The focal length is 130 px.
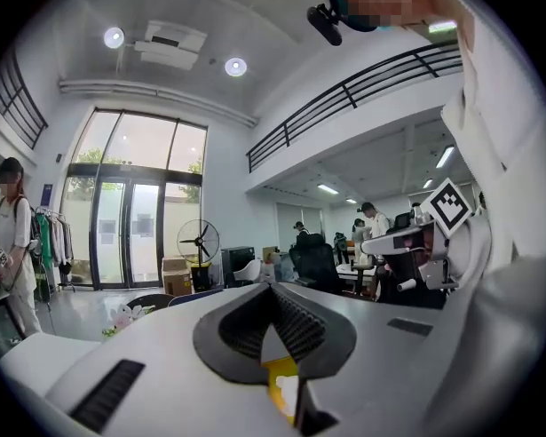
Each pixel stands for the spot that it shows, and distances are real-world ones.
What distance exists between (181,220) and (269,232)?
2.524 meters

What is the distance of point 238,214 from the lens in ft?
11.835

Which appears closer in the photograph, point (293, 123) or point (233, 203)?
point (293, 123)

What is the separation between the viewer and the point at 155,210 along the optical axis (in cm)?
242.0

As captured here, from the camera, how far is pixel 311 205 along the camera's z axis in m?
5.966

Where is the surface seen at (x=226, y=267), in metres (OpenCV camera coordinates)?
(-0.931, 1.002, 2.535)

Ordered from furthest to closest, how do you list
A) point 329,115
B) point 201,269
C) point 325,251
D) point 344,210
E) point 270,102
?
point 344,210, point 270,102, point 201,269, point 329,115, point 325,251

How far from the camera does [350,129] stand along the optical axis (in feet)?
5.278

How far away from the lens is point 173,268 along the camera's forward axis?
2140 millimetres

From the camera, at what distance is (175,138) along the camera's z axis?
9.301 feet

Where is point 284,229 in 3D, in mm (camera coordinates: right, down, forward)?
(407, 394, 4697)

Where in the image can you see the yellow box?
(280, 382)

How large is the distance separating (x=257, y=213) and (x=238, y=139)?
8.293ft

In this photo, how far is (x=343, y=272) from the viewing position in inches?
69.33

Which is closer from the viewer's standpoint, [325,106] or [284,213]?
[325,106]

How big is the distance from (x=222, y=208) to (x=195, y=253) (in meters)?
1.301

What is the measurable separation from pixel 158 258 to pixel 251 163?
3.566m

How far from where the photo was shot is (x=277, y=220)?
4.537 m
